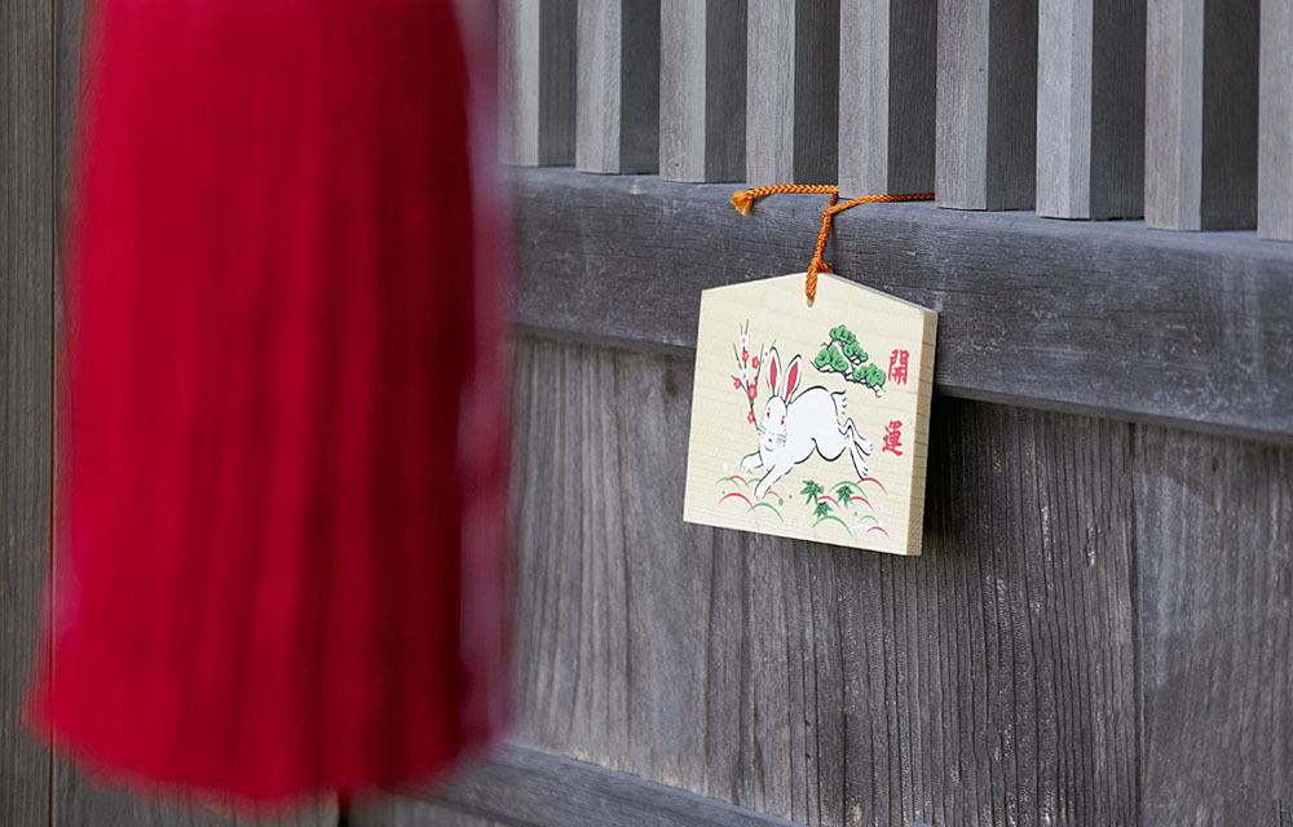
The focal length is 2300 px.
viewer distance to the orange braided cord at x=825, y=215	1.201 meters.
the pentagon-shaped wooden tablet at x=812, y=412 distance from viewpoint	1.190 meters.
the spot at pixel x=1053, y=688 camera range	1.172 meters.
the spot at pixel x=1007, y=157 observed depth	1.152 meters.
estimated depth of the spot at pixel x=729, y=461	1.226 meters.
